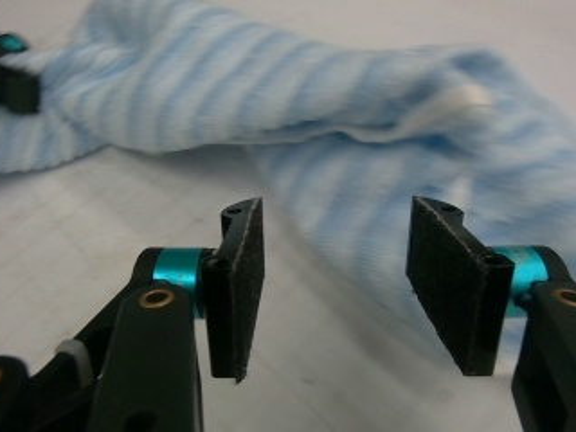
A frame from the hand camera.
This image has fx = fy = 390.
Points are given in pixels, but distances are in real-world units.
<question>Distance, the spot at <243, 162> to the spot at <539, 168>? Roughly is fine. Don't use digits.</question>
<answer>thirteen centimetres</answer>
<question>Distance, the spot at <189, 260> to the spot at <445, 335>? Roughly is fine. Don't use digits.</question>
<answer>six centimetres</answer>
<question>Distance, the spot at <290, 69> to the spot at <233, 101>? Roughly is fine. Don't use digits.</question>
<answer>three centimetres</answer>
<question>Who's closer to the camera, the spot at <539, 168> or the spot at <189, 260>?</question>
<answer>the spot at <189, 260></answer>
